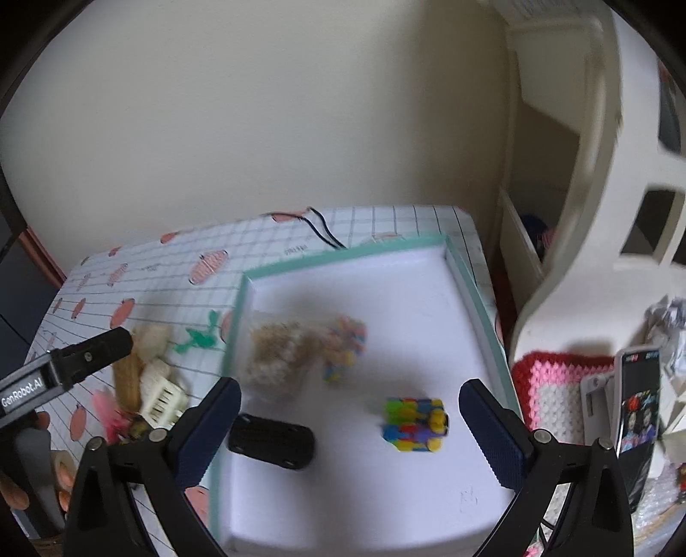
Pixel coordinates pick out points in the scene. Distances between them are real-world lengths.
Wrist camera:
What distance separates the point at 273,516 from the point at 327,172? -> I get 46.5 centimeters.
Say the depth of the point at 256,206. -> I'd say 47.7 centimeters.
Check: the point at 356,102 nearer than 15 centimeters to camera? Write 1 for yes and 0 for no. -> 0
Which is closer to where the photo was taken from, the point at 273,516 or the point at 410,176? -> The point at 273,516, it seems.
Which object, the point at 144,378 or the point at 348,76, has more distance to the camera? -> The point at 348,76 sits farther back.
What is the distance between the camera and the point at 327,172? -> Maybe 40.7 centimeters.
